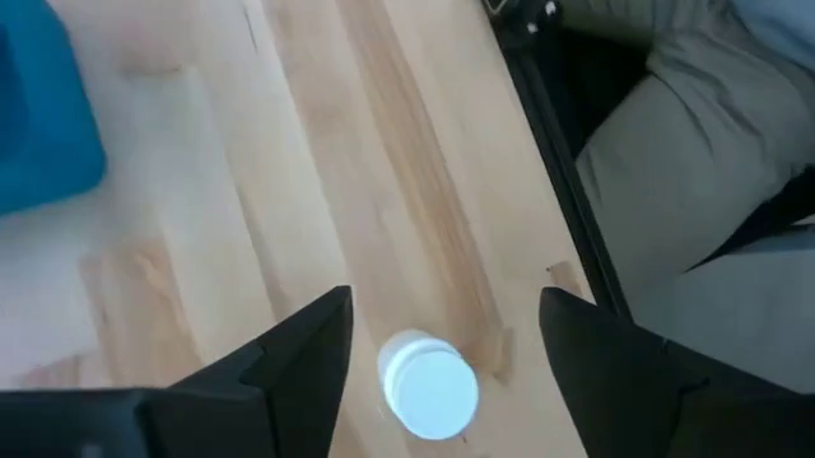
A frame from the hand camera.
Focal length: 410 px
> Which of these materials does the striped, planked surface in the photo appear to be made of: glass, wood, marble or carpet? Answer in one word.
Wood
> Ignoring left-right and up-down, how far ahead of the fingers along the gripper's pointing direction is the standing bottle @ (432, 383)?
5.1cm ahead.
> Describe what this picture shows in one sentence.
A gripper's two dark fingers are on either side of a small white round-topped container on a wooden table, with a blue object at the left and part of a seated person at the right.
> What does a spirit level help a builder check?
It shows whether a surface is perfectly horizontal or vertical.
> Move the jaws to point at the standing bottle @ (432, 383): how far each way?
The offset is 0.1cm left and 6.9cm down.
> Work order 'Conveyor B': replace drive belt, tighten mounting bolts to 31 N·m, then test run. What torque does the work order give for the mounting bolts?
31 N·m
